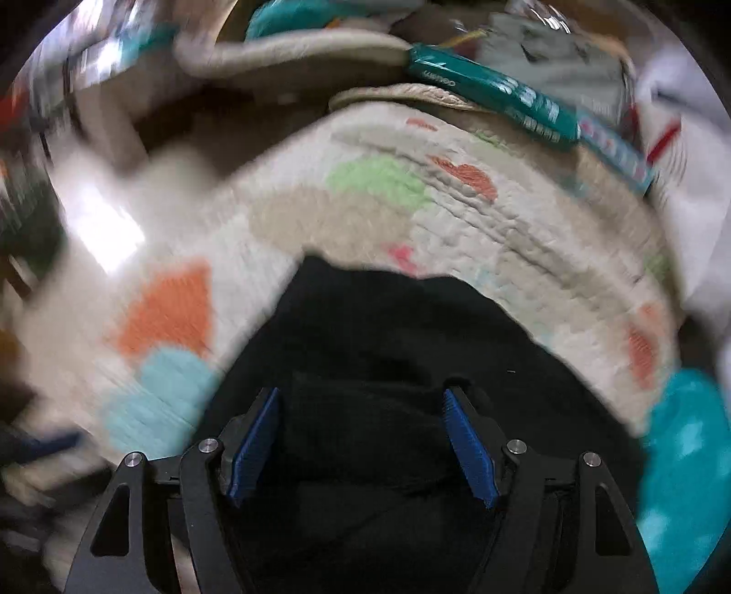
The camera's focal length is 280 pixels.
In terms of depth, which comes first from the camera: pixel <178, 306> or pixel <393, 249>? Pixel <178, 306>, by the look of it.
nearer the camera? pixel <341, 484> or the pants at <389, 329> It looks like pixel <341, 484> is nearer.
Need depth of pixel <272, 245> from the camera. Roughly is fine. Approximately 21 cm.
